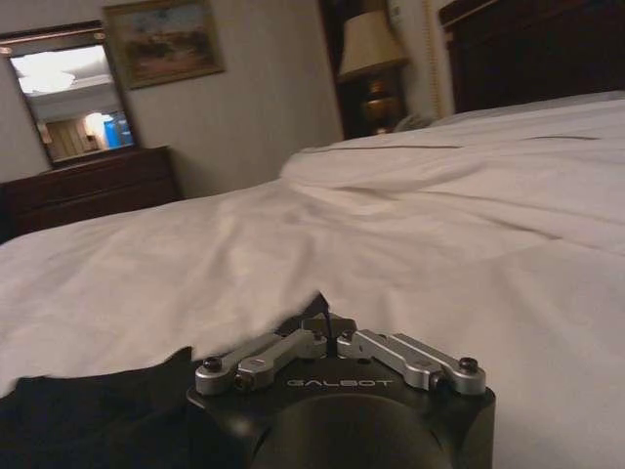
Can you tell how far the spot at pixel <191, 104> is from the camera? Answer in a sentence.
Answer:
In this image, the depth of the spot at pixel <191, 104> is roughly 3.06 m.
Can you tell how far the spot at pixel <31, 314> is from the camera? Answer in a sentence.
Answer:
In this image, the depth of the spot at pixel <31, 314> is roughly 0.52 m.
Can you tell how far the spot at pixel <474, 179> is from the camera? Answer in a sentence.
Answer:
In this image, the depth of the spot at pixel <474, 179> is roughly 0.55 m.
Can you tell how far the spot at pixel <179, 245> is from the camera? Answer in a sentence.
Answer:
In this image, the depth of the spot at pixel <179, 245> is roughly 0.72 m.
